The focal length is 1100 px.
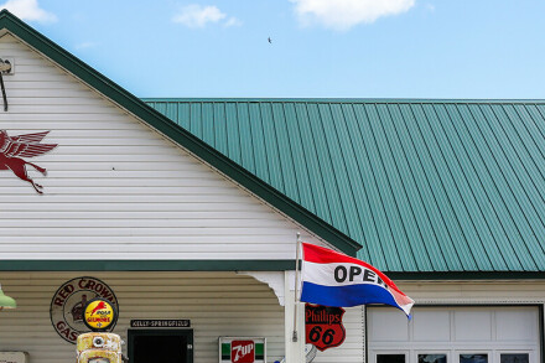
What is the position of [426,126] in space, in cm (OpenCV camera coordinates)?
(307, -109, 2192)

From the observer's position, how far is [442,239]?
18.3 m

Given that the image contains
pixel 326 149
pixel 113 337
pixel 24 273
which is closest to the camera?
pixel 113 337

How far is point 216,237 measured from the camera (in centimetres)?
1469

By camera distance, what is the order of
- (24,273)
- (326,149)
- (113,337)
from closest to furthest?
1. (113,337)
2. (24,273)
3. (326,149)

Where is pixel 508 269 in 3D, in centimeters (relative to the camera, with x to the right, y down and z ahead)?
(376, 140, 1762)

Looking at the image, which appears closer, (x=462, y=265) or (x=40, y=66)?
(x=40, y=66)

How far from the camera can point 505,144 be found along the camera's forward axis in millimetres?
21391

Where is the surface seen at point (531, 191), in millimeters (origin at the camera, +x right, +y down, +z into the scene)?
(4682, 177, 19896)

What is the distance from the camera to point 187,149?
14.8 metres

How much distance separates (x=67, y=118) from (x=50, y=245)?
174cm

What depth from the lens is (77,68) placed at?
14.8 meters

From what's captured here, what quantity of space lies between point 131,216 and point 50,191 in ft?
3.76

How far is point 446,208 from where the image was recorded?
755 inches

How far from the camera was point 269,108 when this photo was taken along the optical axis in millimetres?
22488

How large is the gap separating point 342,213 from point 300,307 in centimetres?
448

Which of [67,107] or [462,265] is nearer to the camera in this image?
[67,107]

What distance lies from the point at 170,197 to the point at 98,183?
0.98 m

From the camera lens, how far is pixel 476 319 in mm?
18368

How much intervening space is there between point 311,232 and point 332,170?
5627 millimetres

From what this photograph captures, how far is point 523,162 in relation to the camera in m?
20.8

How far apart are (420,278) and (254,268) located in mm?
4135

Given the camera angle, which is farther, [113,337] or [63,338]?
[63,338]
